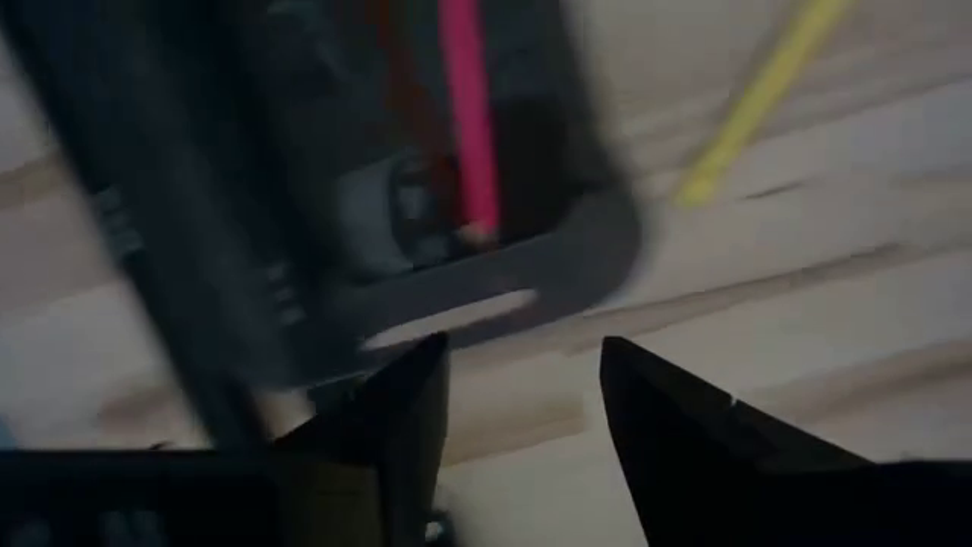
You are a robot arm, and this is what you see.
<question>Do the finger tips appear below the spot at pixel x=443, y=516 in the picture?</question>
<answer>no</answer>
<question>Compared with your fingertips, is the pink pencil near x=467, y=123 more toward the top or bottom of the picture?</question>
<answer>top</answer>
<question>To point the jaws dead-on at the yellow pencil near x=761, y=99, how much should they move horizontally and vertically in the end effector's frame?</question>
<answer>right: 10.1 centimeters; up: 5.6 centimeters</answer>
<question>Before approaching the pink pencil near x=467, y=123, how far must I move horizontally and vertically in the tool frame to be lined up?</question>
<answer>left: 2.0 centimeters; up: 4.6 centimeters</answer>
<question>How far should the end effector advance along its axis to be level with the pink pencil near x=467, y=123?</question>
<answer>12.2 centimeters</answer>
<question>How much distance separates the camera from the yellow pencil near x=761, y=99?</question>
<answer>19.9 centimeters</answer>
